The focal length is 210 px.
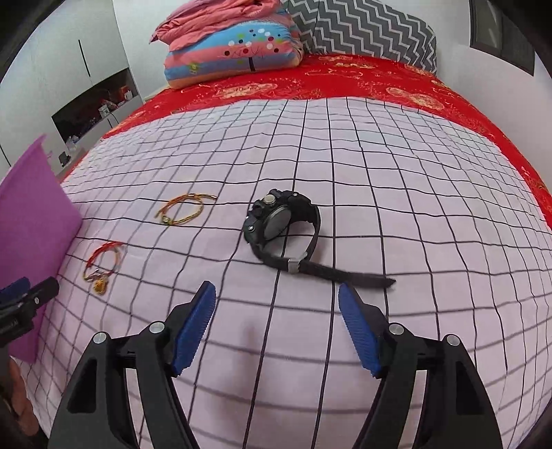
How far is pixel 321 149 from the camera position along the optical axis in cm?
28.7

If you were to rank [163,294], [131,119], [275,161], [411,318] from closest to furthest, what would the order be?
[411,318] < [163,294] < [275,161] < [131,119]

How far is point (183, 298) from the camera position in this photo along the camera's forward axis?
171mm

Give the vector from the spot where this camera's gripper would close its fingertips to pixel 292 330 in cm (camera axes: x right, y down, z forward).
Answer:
(1.0, 3.5, 1.9)

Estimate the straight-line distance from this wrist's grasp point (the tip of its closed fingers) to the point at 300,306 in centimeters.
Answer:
3.9

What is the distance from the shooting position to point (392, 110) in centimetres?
37.4

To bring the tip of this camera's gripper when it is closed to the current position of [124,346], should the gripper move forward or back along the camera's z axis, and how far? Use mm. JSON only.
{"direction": "back", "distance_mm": 67}

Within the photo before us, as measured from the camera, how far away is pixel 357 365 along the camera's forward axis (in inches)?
4.95

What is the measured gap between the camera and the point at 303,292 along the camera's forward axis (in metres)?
0.17

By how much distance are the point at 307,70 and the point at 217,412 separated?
1042 millimetres

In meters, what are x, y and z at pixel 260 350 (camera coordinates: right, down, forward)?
(-0.012, 0.085, 0.141)

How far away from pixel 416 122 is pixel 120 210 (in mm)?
586

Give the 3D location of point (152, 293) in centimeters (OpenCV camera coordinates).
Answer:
(-12.2, 5.7, 17.6)

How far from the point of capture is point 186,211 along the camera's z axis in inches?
9.49

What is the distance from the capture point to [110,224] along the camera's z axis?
243 mm

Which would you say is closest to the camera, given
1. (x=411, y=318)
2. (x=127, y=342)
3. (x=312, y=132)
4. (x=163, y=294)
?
(x=127, y=342)

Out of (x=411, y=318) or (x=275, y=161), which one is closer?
(x=411, y=318)

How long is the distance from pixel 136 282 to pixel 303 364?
182 millimetres

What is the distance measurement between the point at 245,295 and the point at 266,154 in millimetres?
208

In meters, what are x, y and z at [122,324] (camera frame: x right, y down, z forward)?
(-0.156, 0.090, 0.158)

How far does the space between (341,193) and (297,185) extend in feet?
0.17

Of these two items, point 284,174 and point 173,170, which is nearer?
point 284,174

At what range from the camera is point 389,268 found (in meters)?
0.17

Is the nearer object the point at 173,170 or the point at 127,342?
the point at 127,342

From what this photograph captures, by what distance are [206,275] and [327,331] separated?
4.53 inches

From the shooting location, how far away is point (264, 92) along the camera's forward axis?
1.715 ft

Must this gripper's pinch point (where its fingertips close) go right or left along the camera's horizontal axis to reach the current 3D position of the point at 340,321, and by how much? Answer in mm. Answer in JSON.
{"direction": "right", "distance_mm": 47}
